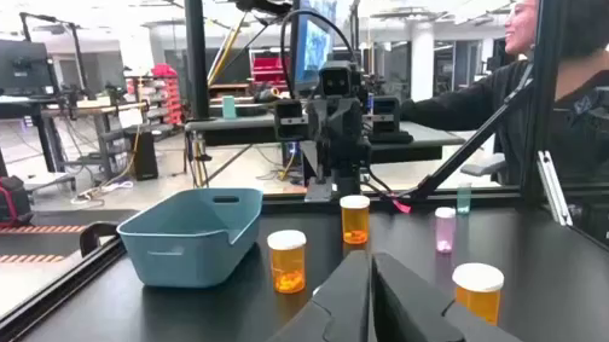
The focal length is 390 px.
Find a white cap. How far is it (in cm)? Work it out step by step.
Position in the image: (477, 278)
Edges: (452, 277), (503, 277)
Apparent span = 503 - 452 = 51 px
True span ≈ 5.4 cm
Distance from the camera = focal length · true span / apparent span = 390 · 5.4 / 51 = 41.3 cm
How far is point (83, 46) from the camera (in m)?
3.81
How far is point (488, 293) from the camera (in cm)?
41.2
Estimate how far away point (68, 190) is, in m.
3.25
